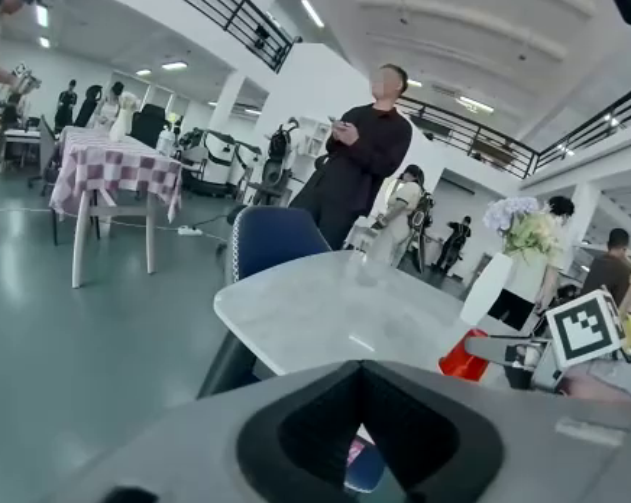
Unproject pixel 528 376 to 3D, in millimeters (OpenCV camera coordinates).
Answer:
(236, 147, 155)

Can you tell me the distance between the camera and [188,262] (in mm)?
1676

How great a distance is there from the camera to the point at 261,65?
3.637 m

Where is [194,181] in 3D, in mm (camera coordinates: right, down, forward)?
(-1981, -1123, 3353)

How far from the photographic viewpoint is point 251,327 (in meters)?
0.254

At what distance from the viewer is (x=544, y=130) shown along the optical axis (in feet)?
9.202

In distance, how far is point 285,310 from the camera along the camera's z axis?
311 millimetres

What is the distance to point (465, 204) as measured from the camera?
4340 mm

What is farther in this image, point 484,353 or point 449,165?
point 449,165

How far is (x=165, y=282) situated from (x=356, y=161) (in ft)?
4.701

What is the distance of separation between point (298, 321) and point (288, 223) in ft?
0.936

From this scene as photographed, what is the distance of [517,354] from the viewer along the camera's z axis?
0.169 meters

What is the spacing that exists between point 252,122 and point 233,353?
17.770 ft

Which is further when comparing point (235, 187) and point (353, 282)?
point (235, 187)

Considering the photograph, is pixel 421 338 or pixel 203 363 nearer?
pixel 421 338

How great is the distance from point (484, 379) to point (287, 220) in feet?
1.707

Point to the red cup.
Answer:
(465, 357)

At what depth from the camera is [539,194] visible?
249.6 cm
